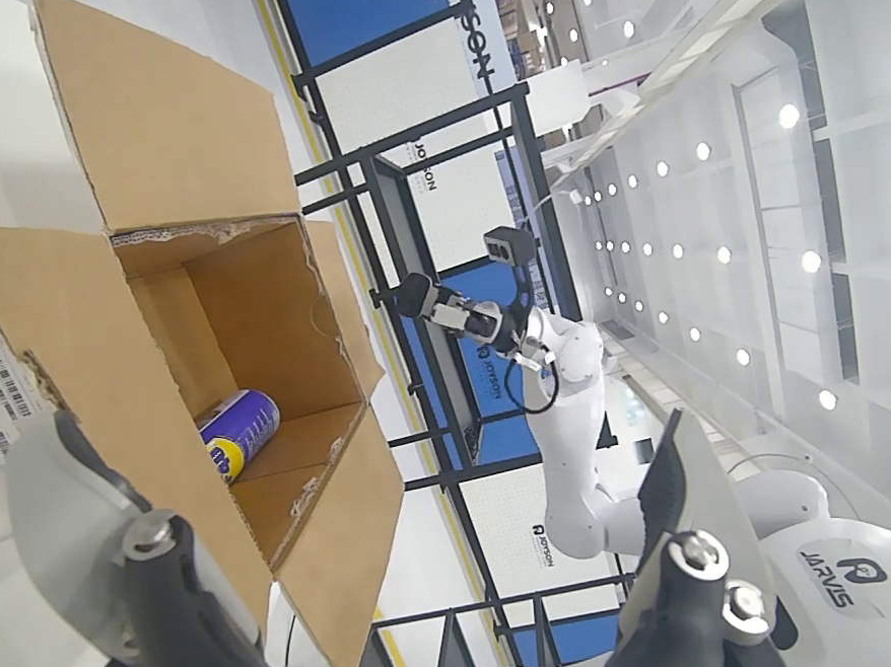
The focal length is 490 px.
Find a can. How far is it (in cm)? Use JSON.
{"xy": [241, 425], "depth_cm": 48.6}
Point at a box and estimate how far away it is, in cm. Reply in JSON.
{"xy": [204, 291], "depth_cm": 56.1}
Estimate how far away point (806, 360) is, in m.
4.62
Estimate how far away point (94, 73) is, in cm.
25.1
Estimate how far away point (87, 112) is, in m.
0.24
